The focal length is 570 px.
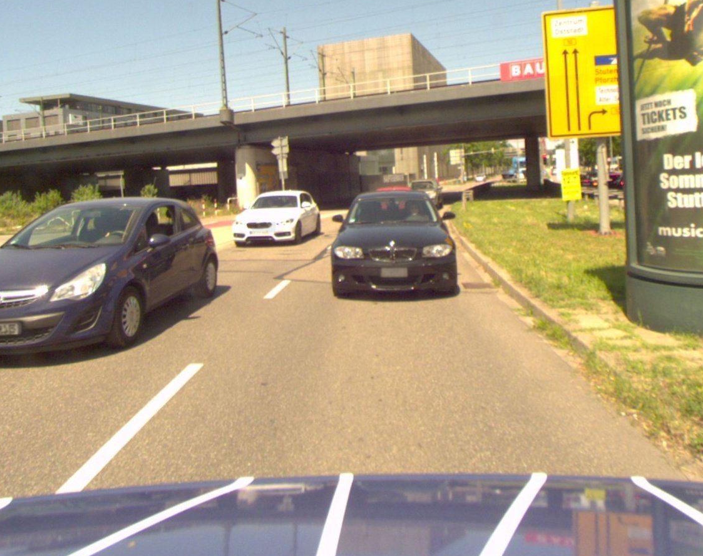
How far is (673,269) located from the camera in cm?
475

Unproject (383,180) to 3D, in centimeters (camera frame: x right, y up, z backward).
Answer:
(441, 1337, -7686)

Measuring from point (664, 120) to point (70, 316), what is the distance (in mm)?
5388

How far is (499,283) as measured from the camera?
335 inches

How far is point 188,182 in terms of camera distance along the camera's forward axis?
78394mm

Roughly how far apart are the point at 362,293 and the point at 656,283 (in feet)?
11.4

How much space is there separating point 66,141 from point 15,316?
152 feet

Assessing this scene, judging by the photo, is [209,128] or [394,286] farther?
[209,128]

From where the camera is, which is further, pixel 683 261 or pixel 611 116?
pixel 611 116

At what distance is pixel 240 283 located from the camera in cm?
1010

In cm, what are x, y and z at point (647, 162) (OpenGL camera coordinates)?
(257, 101, -486)

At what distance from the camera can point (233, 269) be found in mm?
11745

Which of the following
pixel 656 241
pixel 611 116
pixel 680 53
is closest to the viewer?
pixel 680 53

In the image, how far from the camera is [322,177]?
173 feet

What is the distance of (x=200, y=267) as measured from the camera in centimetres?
769

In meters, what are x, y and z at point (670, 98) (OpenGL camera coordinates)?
(2.61, 1.46, -4.50)

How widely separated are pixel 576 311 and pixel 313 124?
110 feet

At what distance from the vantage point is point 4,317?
16.1 ft

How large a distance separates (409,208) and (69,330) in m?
6.04

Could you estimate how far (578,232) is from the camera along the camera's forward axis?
14.8 meters

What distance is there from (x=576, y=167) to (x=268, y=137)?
26.8 m

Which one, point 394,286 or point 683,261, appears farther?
point 394,286

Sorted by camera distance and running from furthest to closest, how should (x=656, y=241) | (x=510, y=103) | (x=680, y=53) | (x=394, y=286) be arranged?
(x=510, y=103), (x=394, y=286), (x=656, y=241), (x=680, y=53)
